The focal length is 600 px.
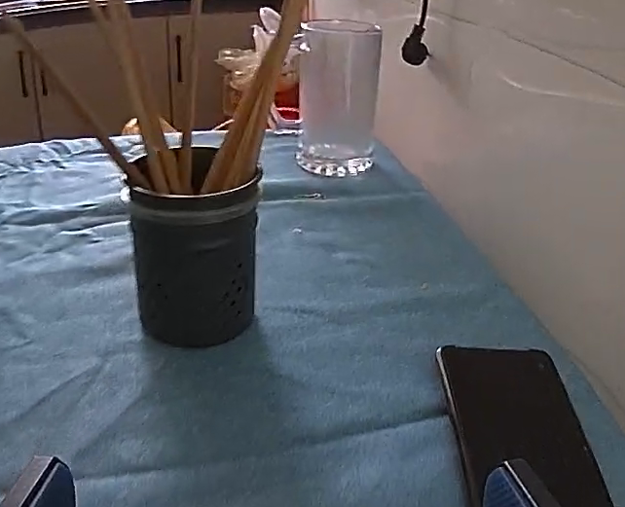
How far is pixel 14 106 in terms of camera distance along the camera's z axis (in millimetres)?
1459

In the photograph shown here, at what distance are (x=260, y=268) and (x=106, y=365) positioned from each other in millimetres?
146

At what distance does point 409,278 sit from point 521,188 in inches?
9.95

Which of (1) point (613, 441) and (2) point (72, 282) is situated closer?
(1) point (613, 441)

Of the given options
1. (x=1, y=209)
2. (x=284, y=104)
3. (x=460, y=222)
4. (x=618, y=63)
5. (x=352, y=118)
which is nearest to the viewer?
(x=618, y=63)

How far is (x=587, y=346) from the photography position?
0.52m

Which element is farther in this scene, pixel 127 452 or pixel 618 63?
pixel 618 63

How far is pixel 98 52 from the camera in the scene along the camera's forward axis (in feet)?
4.78

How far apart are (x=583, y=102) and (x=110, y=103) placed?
1.33 metres

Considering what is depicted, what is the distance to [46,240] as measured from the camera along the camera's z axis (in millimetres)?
457

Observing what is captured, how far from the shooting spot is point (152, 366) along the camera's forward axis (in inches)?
13.28

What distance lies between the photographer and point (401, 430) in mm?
304

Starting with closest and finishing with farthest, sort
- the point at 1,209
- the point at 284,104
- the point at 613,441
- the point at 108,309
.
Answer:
the point at 613,441, the point at 108,309, the point at 1,209, the point at 284,104

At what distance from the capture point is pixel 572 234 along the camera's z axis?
0.54 meters

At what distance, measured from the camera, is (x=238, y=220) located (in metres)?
0.33

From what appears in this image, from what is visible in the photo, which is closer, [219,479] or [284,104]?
[219,479]

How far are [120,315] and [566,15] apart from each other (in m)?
0.48

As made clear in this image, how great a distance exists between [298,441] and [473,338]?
14.9cm

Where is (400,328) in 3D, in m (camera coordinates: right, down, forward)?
(0.058, 0.048, 0.386)

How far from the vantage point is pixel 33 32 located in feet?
4.54

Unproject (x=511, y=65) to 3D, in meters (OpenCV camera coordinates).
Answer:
(0.220, -0.209, 0.612)

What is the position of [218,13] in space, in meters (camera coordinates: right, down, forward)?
(-0.240, -0.641, 1.484)

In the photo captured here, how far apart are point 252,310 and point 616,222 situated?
1.073 ft
